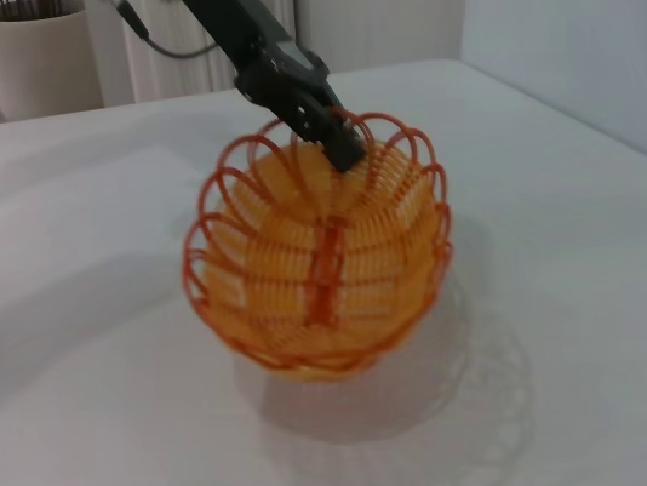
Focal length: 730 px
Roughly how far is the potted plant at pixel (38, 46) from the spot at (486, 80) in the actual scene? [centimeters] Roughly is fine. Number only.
151
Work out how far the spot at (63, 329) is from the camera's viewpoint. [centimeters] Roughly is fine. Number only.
41
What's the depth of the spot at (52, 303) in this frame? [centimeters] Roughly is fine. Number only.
43
